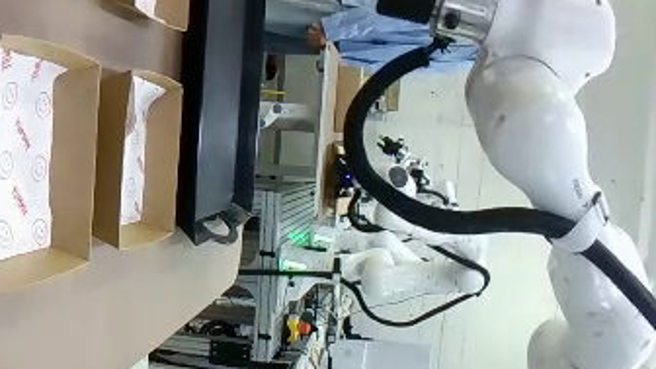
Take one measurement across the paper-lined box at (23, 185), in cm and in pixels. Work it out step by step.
Real size ≈ 15.5 cm
Opposite edges: (19, 285), (30, 39)
Apparent size = √((30 - 19)² + (285 - 39)²) = 246 px
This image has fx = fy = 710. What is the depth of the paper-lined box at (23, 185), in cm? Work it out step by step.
Depth = focal length · real size / apparent size = 710 · 15.5 / 246 = 44.7 cm
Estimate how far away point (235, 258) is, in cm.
103.1
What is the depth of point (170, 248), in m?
0.755
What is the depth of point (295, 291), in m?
2.814
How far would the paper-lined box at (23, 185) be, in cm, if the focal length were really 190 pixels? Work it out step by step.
Depth = focal length · real size / apparent size = 190 · 15.5 / 246 = 12.0 cm
